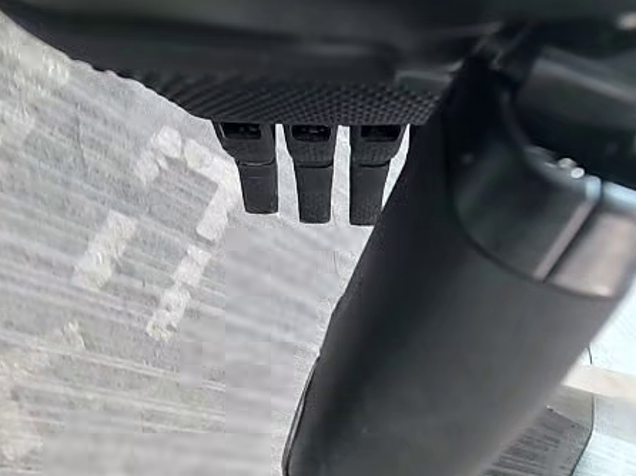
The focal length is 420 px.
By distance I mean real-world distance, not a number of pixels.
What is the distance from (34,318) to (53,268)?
0.212 feet

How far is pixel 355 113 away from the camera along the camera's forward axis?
3.15 inches

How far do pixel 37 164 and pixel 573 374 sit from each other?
1031 mm

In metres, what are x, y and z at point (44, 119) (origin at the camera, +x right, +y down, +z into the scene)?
(-0.332, -0.145, 0.540)

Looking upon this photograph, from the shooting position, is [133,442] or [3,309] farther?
[133,442]

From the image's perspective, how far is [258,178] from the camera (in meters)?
0.138

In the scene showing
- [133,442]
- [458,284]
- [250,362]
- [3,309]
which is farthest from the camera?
[250,362]

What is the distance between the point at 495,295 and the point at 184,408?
70.3 cm

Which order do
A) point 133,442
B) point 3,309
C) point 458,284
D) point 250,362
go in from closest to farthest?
point 458,284 < point 3,309 < point 133,442 < point 250,362

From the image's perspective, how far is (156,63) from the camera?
0.188 ft

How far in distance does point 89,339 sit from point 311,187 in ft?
1.793

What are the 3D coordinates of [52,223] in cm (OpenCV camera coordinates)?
(-33.2, -1.9, 55.1)

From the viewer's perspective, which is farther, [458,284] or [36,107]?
[36,107]

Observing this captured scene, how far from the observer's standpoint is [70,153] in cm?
56.0

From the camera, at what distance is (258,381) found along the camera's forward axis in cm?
74.0

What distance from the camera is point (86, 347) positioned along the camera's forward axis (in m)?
0.579

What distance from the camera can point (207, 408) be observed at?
685 millimetres

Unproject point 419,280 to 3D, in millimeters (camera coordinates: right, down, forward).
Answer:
(13, 5, 52)

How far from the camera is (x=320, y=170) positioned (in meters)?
0.141

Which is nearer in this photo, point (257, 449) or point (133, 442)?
point (133, 442)

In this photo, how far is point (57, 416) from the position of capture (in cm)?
56.0

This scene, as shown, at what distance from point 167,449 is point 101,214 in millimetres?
363

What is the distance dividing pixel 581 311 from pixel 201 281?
0.663 meters
